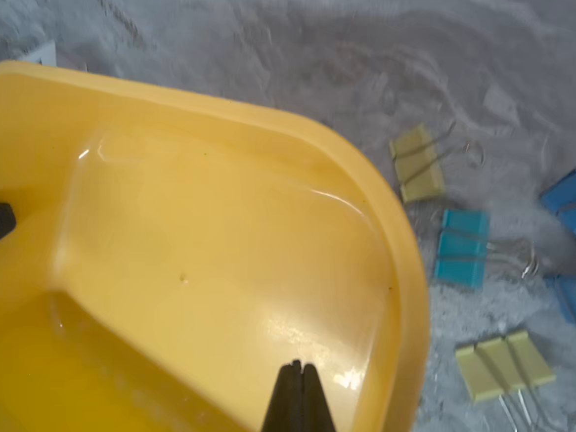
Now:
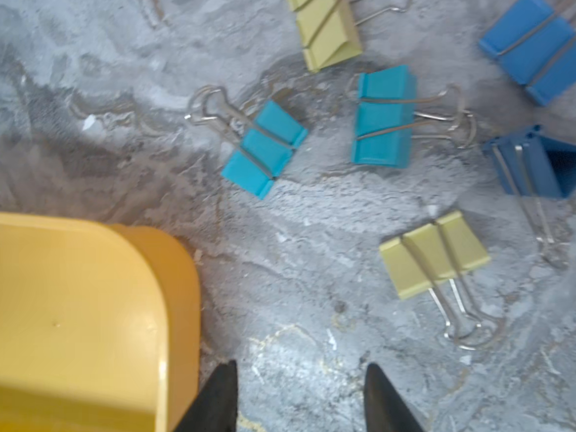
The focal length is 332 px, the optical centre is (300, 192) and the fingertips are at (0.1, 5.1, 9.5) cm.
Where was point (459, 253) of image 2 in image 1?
[527, 368]
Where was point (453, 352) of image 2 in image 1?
out of view
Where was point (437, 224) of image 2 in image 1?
[507, 339]
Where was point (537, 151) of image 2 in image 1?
out of view
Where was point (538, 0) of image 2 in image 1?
out of view
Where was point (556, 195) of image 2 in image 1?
out of view
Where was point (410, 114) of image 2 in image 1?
[485, 247]
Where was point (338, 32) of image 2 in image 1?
[430, 182]
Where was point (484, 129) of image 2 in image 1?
[547, 265]
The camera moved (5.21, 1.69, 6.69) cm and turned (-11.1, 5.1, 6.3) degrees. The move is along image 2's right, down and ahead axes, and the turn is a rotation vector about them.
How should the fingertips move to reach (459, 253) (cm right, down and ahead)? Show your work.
Match in image 1: (527, 368)
Lens distortion: small
Corrected for the turn = (527, 368) rotated by (11.1, -5.1, -6.3) degrees = (485, 265)
Disparity in x = 485 − 459 = 26 px
Pixels from centre = 485 − 300 = 185 px
Depth = (focal length × move right − pixels from centre × move ahead) ÷ disparity = (332 × 5.21 − 185 × 6.69) ÷ 26 = (1729.72 − 1237.65) ÷ 26 = 492.07 ÷ 26 = 18.9 cm
Right of the camera ≈ 9.0 cm
Down from the camera ≈ 3.2 cm
Offset = (right, down, depth) − fingertips = (9.0, 3.2, 18.9) − (0.1, 5.1, 9.5) = (8.9, -1.9, 9.4) cm
Between the fingers? no
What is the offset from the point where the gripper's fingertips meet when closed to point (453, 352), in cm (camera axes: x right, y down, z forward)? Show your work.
Match in image 1: out of view, so can't triangulate
Depth ≈ 20.1 cm
Right of the camera ≈ 9.3 cm
Down from the camera ≈ 9.0 cm
Offset = (right, down, depth) − fingertips = (9.3, 9.0, 20.1) − (0.1, 5.1, 9.5) = (9.2, 3.9, 10.6) cm
Between the fingers? no
